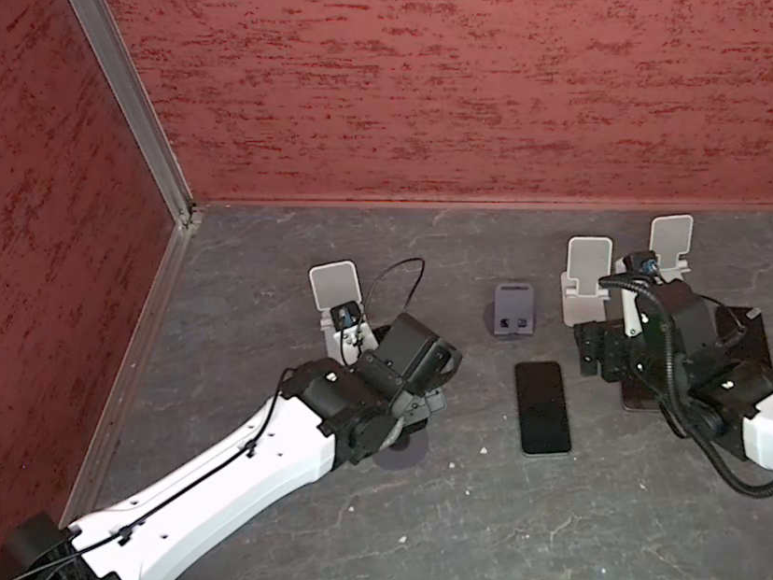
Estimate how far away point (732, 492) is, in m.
0.562
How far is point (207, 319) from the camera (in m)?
1.075
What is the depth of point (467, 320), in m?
1.075
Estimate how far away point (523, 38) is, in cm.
99.0
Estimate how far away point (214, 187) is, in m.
1.239
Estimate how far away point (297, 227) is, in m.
1.207
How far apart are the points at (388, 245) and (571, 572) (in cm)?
60.6
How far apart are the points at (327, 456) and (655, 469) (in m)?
0.545
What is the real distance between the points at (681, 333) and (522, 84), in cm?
56.3
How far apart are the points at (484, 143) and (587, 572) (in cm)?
68.2
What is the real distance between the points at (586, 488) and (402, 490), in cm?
24.6
